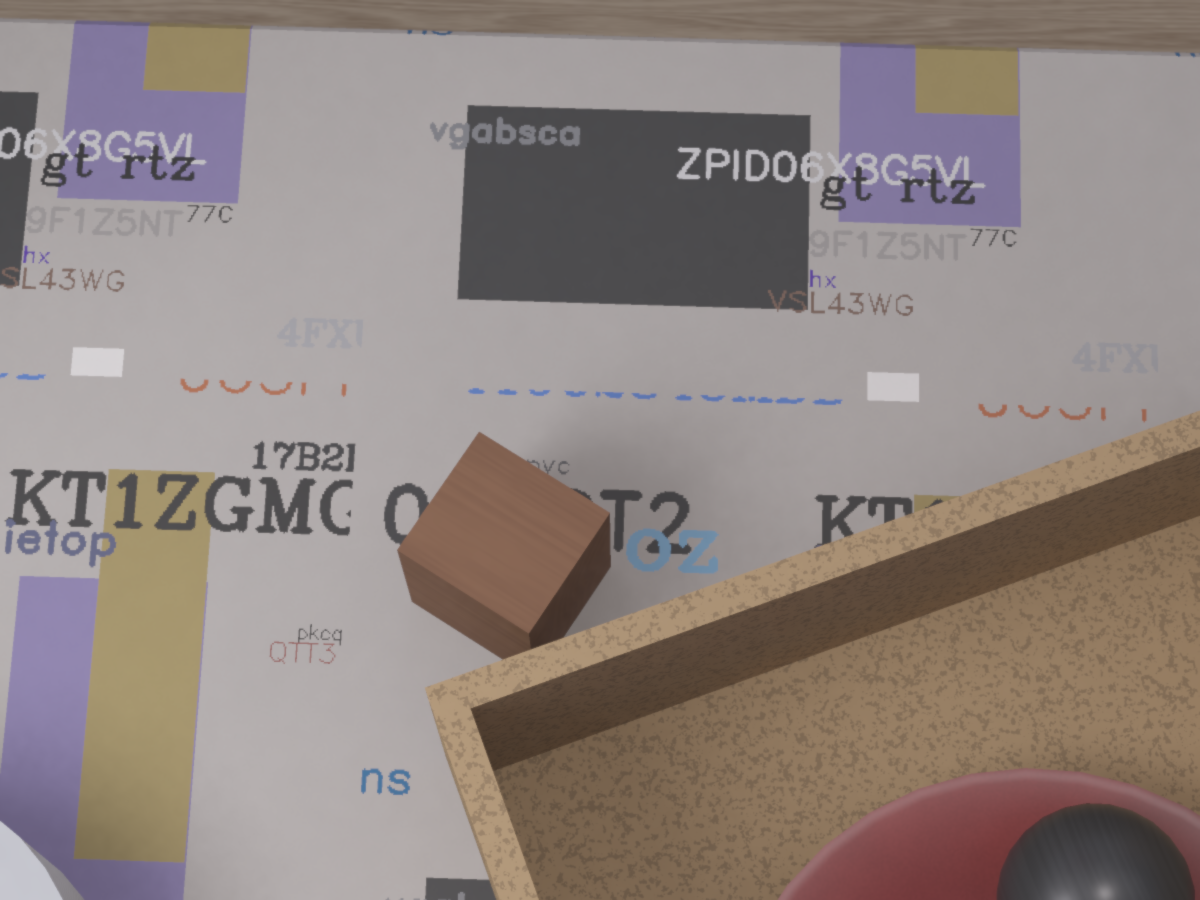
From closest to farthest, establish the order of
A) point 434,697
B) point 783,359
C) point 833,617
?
1. point 434,697
2. point 833,617
3. point 783,359

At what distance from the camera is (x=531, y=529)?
0.636 metres

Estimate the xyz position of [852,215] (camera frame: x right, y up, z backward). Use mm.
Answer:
(62, 58, -708)

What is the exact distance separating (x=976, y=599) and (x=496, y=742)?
122 millimetres

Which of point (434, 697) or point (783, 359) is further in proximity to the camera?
point (783, 359)

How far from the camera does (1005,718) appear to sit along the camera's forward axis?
66.7 centimetres

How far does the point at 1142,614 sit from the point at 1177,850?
73 millimetres

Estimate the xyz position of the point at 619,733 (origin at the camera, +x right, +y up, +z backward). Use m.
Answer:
(0.005, -0.066, -0.667)

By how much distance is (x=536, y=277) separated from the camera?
27.70 inches

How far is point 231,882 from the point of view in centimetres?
66.0

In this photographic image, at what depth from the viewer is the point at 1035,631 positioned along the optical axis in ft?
2.209

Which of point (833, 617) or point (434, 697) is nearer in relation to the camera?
point (434, 697)

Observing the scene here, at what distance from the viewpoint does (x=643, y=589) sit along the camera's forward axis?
68.0 centimetres

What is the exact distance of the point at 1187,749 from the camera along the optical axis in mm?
665

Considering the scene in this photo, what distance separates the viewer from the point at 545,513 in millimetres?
637

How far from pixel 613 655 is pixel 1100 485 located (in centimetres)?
11.1

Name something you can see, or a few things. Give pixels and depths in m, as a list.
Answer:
- block [506, 551]: 0.635 m

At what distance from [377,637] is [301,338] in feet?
0.255
